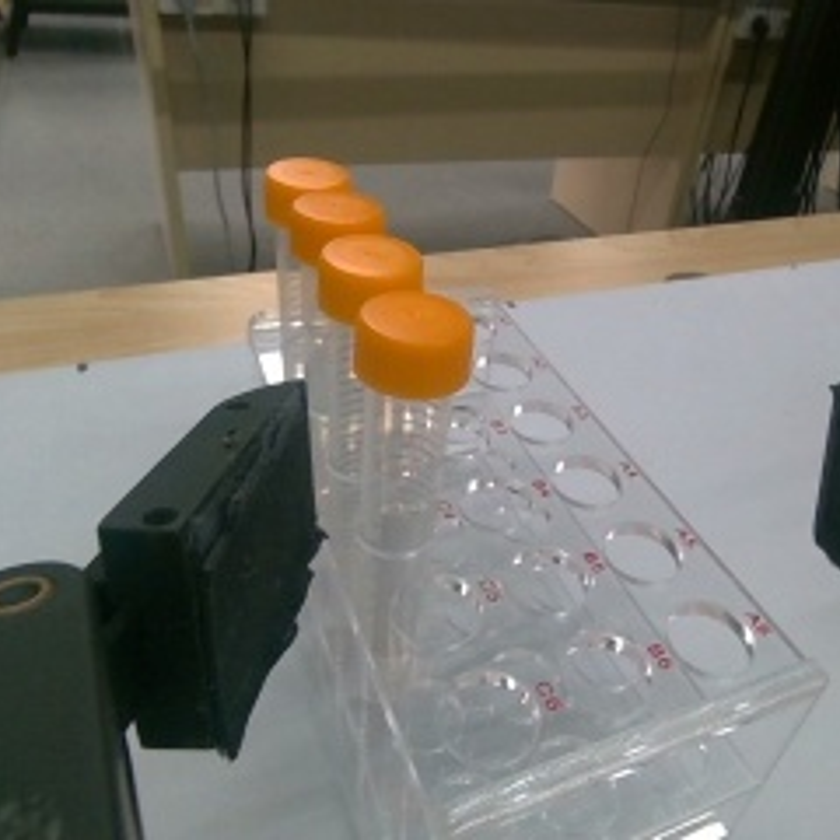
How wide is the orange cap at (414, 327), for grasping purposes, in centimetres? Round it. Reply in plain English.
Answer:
Side to side, the width of the orange cap at (414, 327) is about 2 cm.
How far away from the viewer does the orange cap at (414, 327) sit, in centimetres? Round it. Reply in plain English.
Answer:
Measured from the camera, the orange cap at (414, 327) is 13 cm away.
